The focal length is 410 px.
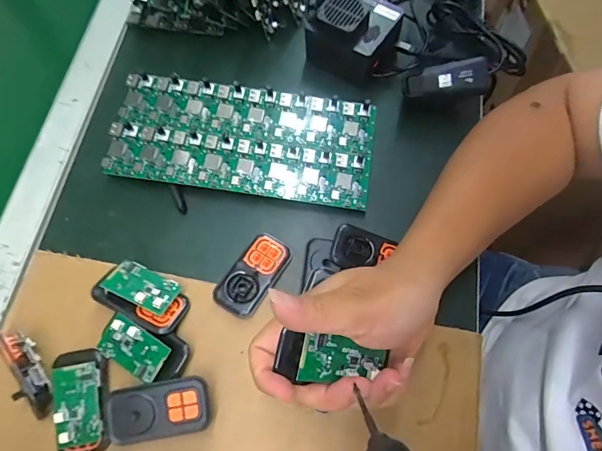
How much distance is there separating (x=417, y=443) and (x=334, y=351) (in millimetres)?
135

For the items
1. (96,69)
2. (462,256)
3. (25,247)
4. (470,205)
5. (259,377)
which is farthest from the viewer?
(96,69)

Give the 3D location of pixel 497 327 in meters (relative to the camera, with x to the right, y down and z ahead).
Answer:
(0.221, 0.115, 0.466)

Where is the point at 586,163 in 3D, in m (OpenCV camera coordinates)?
(0.254, -0.055, 0.368)

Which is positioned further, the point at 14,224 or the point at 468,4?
the point at 468,4

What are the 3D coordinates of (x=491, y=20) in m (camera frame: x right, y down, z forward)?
(0.303, -0.327, 0.659)

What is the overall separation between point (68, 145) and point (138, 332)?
0.22m

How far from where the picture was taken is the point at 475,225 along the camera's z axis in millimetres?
323

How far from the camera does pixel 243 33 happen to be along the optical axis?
459 millimetres

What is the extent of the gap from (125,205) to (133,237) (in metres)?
0.03

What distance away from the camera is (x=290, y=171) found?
38.5cm

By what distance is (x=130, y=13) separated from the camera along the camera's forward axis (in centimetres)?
46.2

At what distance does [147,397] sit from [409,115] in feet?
1.12

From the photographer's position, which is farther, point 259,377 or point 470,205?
point 470,205

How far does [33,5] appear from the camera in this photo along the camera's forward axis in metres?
0.91

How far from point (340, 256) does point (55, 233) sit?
10.39 inches

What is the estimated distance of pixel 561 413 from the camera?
1.074 ft

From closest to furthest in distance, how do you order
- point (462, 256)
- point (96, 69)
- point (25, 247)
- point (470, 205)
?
point (462, 256) → point (470, 205) → point (25, 247) → point (96, 69)

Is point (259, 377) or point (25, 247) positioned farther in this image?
point (25, 247)

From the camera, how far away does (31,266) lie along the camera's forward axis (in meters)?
0.36

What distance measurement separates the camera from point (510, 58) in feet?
1.40

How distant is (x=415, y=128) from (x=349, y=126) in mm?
74

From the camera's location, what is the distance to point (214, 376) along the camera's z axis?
1.091 feet
